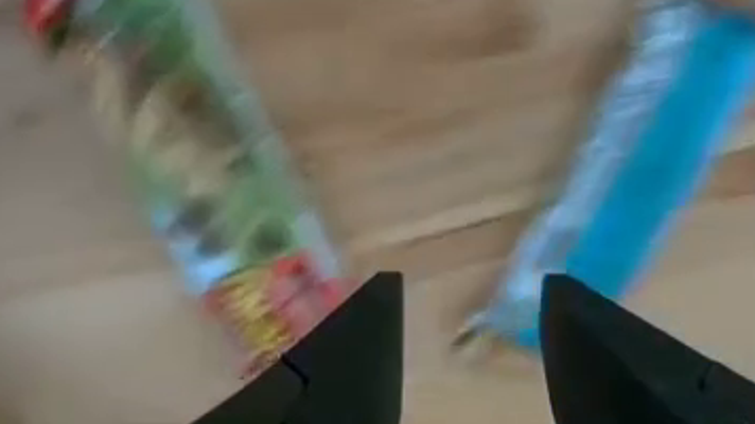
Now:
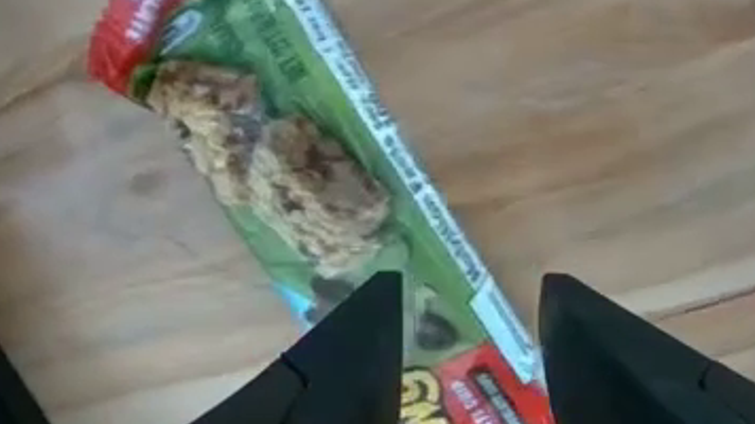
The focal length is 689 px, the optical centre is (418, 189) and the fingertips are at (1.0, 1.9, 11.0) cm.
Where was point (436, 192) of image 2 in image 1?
[275, 141]
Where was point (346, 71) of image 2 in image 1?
[220, 48]
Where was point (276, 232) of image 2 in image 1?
[157, 161]
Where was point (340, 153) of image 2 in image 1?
[214, 104]
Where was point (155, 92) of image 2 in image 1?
[69, 44]
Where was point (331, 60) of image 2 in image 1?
[209, 39]
